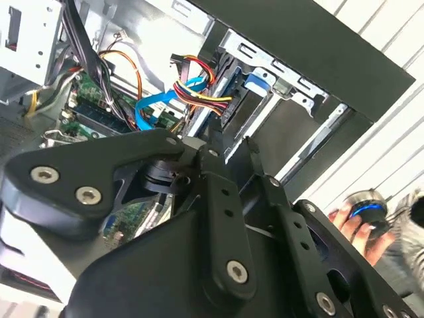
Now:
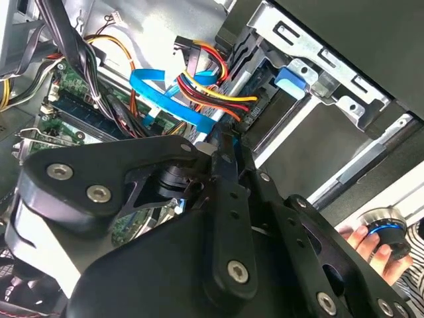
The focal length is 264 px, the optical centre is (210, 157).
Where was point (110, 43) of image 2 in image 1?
[119, 56]
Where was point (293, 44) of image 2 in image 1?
[252, 58]
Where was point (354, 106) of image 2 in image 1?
[305, 100]
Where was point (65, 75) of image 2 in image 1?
[82, 85]
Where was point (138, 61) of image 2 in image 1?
[142, 70]
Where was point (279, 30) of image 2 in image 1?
[241, 48]
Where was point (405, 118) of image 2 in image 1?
[342, 107]
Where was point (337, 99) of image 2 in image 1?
[293, 95]
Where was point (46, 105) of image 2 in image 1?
[66, 110]
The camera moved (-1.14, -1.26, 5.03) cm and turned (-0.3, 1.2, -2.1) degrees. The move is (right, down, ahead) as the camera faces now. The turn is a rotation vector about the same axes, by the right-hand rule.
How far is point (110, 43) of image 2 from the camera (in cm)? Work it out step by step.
Match in image 1: (119, 56)
Lens distortion: small
With the camera's turn undone = (119, 56) rotated by (0.3, -1.2, 2.1) degrees = (116, 50)
Parallax in y = 50 - 43 = 7 px, too small to triangulate
Depth ≈ 27.2 cm
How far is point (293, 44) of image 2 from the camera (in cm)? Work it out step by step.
Match in image 1: (252, 58)
Lens distortion: small
With the camera's turn undone = (252, 58) rotated by (0.3, -1.2, 2.1) degrees = (250, 58)
Parallax in x = 250 - 293 = -43 px
Pixels from centre = 250 - 210 = 40 px
Depth = (focal length * move right - pixels from centre * move ahead) / parallax = (264 * (-1.14) - 40 * 5.03) / (-43) = (-300.96 - 201.2) / (-43) = -502.16 / (-43) = 11.7 cm
